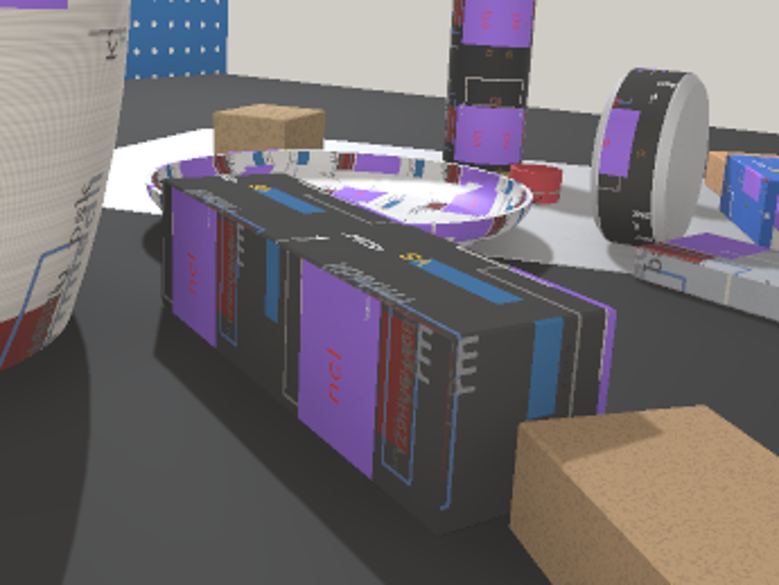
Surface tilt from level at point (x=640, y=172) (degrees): 89
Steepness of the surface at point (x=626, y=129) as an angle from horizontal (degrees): 66
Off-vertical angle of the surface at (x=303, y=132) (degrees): 0
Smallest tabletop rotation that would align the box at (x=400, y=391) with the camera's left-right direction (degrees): 58
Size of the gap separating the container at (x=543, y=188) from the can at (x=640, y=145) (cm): 6.1
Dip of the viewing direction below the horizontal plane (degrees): 17
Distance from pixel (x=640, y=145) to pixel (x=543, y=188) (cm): 13.4
